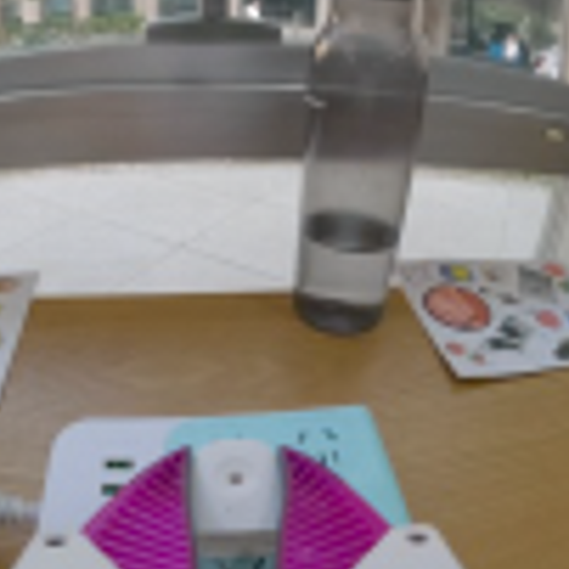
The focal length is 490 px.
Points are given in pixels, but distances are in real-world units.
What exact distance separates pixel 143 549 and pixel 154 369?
21.1 centimetres

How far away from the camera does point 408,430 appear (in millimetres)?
269

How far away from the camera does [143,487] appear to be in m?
0.115

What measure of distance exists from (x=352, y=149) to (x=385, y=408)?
5.90 inches

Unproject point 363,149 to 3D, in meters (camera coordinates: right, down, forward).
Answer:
(0.045, -0.074, 0.263)

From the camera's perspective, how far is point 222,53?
31.2cm

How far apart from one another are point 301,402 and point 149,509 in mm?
183

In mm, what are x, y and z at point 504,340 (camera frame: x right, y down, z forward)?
(164, 43, 339)

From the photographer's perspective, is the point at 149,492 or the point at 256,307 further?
the point at 256,307

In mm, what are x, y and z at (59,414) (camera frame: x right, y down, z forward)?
(-127, 76, 256)

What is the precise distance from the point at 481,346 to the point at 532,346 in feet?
0.151

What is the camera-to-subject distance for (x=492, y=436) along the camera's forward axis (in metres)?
0.265

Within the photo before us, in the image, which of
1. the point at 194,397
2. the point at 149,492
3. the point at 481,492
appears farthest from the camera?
the point at 194,397

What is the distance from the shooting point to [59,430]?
246mm

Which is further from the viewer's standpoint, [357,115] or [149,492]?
[357,115]

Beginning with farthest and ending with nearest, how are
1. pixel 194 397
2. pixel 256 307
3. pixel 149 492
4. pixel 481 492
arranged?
pixel 256 307
pixel 194 397
pixel 481 492
pixel 149 492

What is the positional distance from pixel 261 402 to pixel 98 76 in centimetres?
24.3

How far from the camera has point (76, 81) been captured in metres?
0.300

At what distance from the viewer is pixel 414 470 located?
0.804ft

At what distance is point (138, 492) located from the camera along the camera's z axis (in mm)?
112

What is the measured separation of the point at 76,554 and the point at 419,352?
27.6 centimetres

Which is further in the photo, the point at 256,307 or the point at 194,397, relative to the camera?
the point at 256,307

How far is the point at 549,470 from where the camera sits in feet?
0.793
